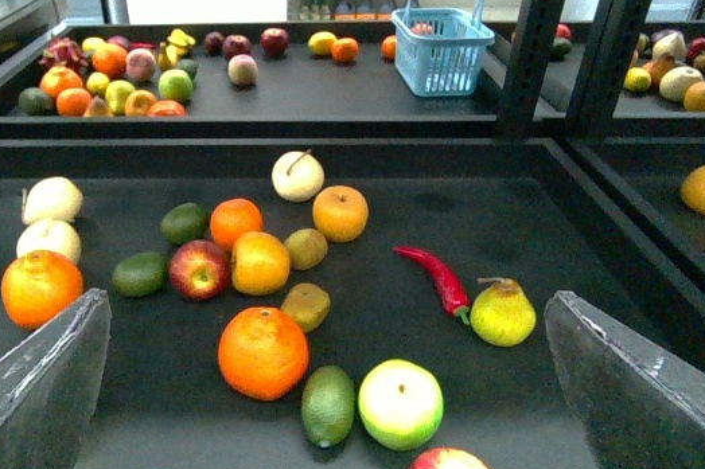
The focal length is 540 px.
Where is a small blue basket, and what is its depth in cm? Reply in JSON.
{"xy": [436, 62], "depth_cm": 134.6}
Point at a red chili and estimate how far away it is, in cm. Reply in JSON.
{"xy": [448, 285], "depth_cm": 72.3}
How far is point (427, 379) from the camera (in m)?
0.555
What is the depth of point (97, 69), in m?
1.468
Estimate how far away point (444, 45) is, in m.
1.319
